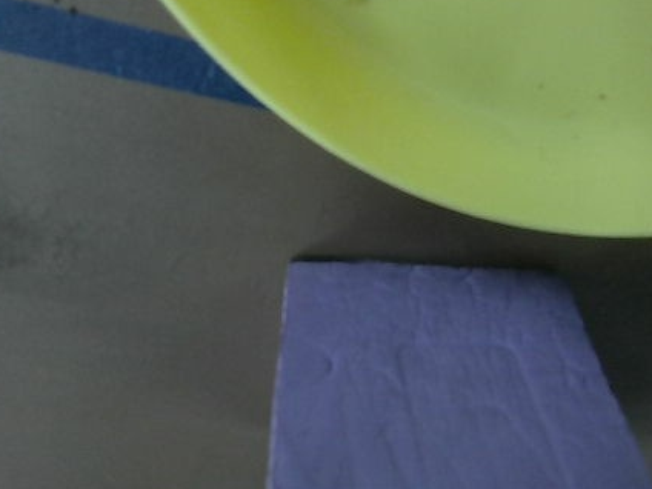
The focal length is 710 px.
(1) Estimate the real-world distance between the surface at 425,232 and the purple block located at 443,449. I need it in cm. Roughly is fine. Number only.
Solution: 5
(2) Estimate the real-world distance between the surface at 236,451 and the surface at 420,442. I need it in cm. Roughly is fine. Number only.
Solution: 9
(3) Estimate the real-world distance between the surface at 243,96 and the surface at 122,45. I need it in cm. Roughly is fine. Number only.
Solution: 2
(4) Estimate the real-world distance between the surface at 555,263 and the surface at 348,96. I need it in cm. Roughly is fine. Number only.
Solution: 7
(5) closest to cam between the surface at 348,96 and the surface at 236,451?
Solution: surface at 348,96
(6) So how far away from us is the purple block located at 443,449 in this picture? I need it in cm. Roughly is fine. Number only.
Solution: 11
(7) Hey, which is nearer the camera, the surface at 425,232 or the surface at 420,442?
Solution: surface at 420,442
(8) What's the depth to the surface at 243,96? I need it in cm. Roughly is fine. Number only.
Solution: 13
